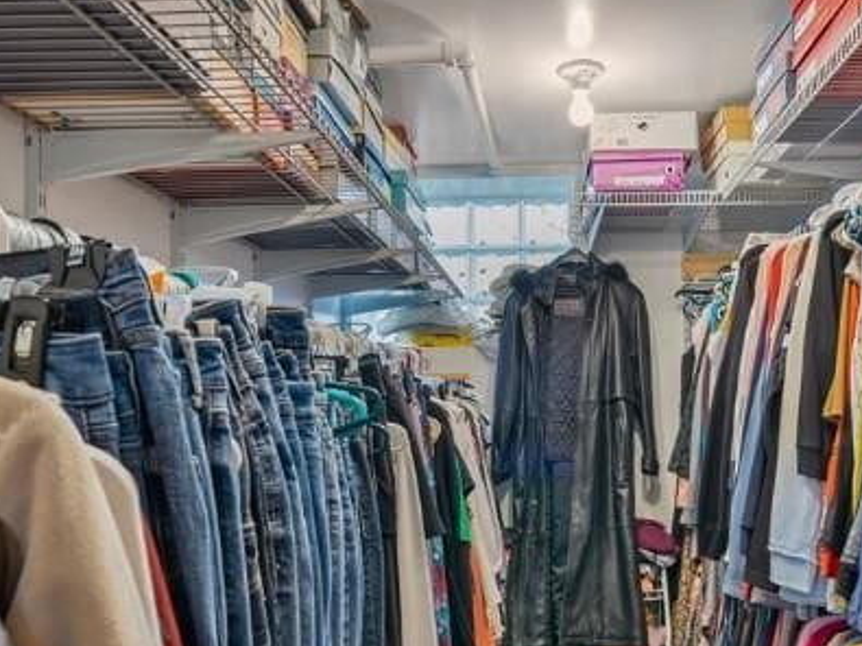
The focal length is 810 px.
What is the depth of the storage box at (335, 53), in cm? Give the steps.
Opposite edges: (309, 38), (367, 65)
Physical size ≈ 16.6 cm
Size in pixels = √((367 − 309)² + (65 − 38)²) = 64 px
Depth = focal length × physical size / size in pixels = 810 × 16.6 / 64 = 210.1 cm
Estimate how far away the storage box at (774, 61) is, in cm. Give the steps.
Opposite edges: (792, 32), (753, 99)
Physical size ≈ 21.6 cm
Size in pixels = √((792 − 753)² + (99 − 32)²) = 78 px
Depth = focal length × physical size / size in pixels = 810 × 21.6 / 78 = 224.3 cm
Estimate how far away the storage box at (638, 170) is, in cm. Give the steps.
Opposite edges: (587, 172), (688, 172)
Physical size ≈ 34.0 cm
Size in pixels = 688 − 587 = 101 px
Depth = focal length × physical size / size in pixels = 810 × 34.0 / 101 = 272.7 cm
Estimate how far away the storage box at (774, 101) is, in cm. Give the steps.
Opposite edges: (794, 75), (752, 127)
Physical size ≈ 18.7 cm
Size in pixels = √((794 − 752)² + (127 − 75)²) = 67 px
Depth = focal length × physical size / size in pixels = 810 × 18.7 / 67 = 226.1 cm
